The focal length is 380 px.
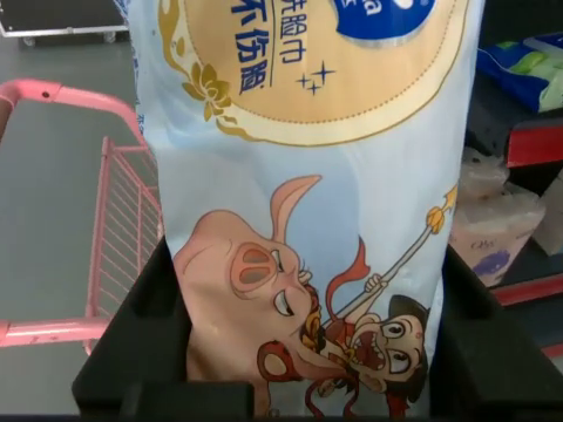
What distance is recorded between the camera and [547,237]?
0.815m

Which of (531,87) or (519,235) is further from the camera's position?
(519,235)

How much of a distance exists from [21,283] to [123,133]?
30.64 inches

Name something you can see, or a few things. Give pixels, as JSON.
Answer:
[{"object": "pink cart", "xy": [12, 100]}]

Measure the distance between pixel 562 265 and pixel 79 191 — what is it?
1590mm

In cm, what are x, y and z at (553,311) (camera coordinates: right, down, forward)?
(81.0, 30.1, 118.6)

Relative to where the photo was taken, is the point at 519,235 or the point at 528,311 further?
the point at 528,311

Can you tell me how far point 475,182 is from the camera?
0.701m

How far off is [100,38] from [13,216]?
4.236 feet

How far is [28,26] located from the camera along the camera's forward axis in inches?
79.19

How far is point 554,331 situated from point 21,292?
1.676m

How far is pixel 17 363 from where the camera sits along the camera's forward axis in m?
1.092

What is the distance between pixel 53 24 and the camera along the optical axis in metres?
2.044

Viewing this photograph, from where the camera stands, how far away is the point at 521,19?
24.36 inches

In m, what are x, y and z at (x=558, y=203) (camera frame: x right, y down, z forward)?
(0.544, -0.015, 0.784)

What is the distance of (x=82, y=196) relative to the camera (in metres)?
1.525

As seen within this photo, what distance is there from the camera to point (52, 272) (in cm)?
132.8

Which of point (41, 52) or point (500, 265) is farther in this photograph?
point (41, 52)
